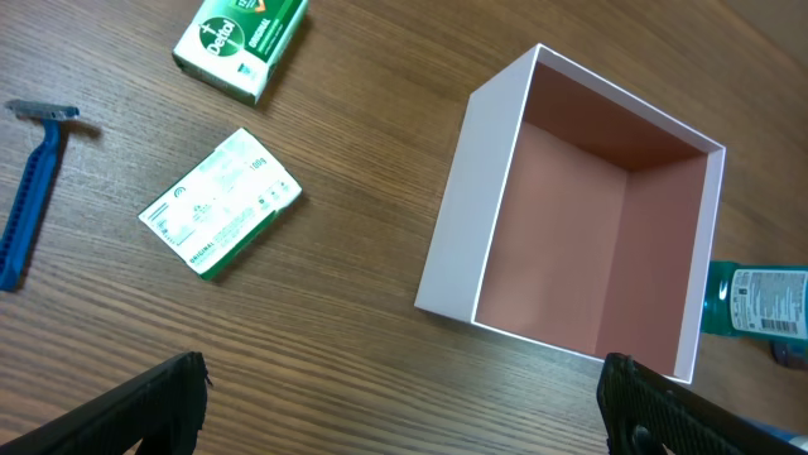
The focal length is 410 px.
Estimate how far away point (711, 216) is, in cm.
31.7
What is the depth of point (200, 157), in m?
0.280
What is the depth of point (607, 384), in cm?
9.1
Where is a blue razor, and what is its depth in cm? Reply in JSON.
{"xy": [48, 113], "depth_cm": 23.5}
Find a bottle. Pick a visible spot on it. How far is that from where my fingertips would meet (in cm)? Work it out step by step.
Where the fingertips would meet: at (400, 373), depth ≈ 9.5 cm
Bottle: at (753, 295), depth ≈ 37.5 cm
Ahead = object depth - fingertip depth = 37.5 - 9.5 = 28.0 cm
Right of the fingertips ≈ 32.3 cm
Down from the fingertips ≈ 2.8 cm
Total distance = √(ahead² + right² + down²) = √(28.0² + 32.3² + 2.8²) = 42.8 cm
